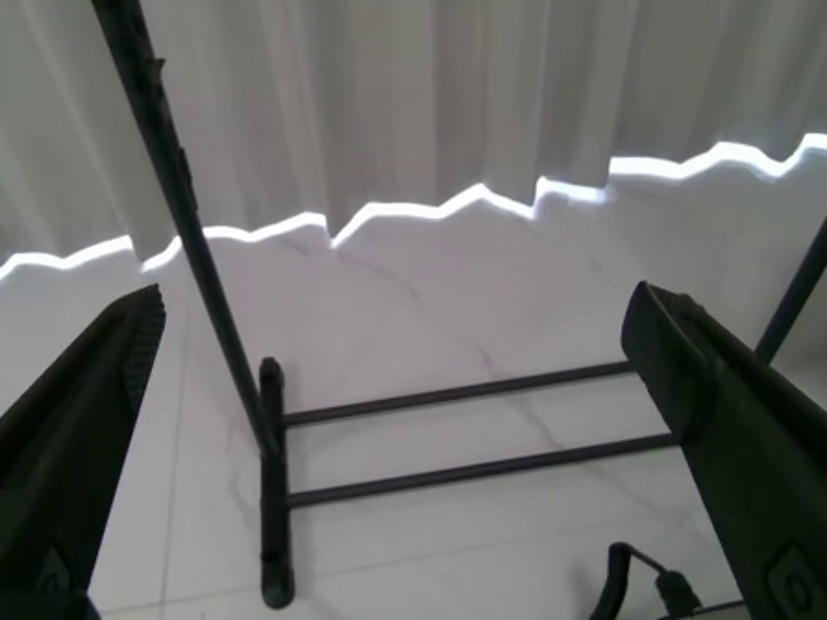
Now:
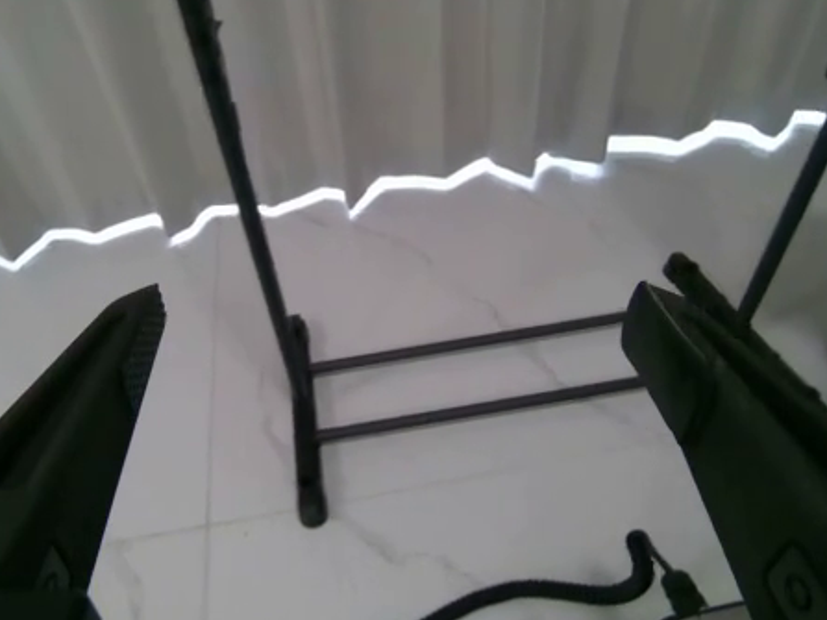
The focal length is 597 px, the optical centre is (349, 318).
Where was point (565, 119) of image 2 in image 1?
[566, 140]
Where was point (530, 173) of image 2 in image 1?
[530, 201]
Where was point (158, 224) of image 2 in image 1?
[130, 248]
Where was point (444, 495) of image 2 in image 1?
[425, 574]
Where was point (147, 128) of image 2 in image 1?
[115, 149]
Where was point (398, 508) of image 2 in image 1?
[373, 588]
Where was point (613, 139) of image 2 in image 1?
[614, 161]
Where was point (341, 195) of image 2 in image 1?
[323, 221]
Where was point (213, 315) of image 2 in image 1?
[184, 353]
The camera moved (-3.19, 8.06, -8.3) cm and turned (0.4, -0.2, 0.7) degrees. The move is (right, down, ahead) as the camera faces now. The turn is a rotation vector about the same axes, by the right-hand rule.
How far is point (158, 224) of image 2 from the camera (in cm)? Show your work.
Match in image 1: (130, 248)
Lens distortion: small
With the camera's turn undone = (130, 248) rotated by (-0.4, 0.2, -0.7) degrees = (132, 255)
Parallax in y = 255 − 224 = 31 px
Pixels from centre = 255 − 318 = -63 px
Depth = (focal length × move down − pixels from centre × move ahead) / parallax = (597 × 8.06 − (-63) × (-8.3)) / 31 = (4811.82 − 522.9) / 31 = 4288.92 / 31 = 138.4 cm
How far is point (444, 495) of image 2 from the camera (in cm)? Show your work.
Match in image 1: (425, 574)
Lens distortion: small
With the camera's turn undone = (425, 574) rotated by (-0.4, 0.2, -0.7) degrees = (431, 578)
Parallax in y = 578 − 495 = 83 px
Pixels from centre = 578 − 318 = 260 px
Depth = (focal length × move down − pixels from centre × move ahead) / parallax = (597 × 8.06 − 260 × (-8.3)) / 83 = (4811.82 − (-2158)) / 83 = 6969.82 / 83 = 84.0 cm
